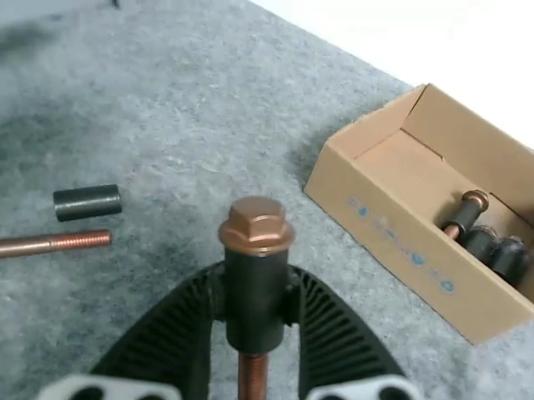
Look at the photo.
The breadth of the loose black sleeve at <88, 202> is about 17 millimeters.
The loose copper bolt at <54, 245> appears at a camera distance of 203 millimeters.
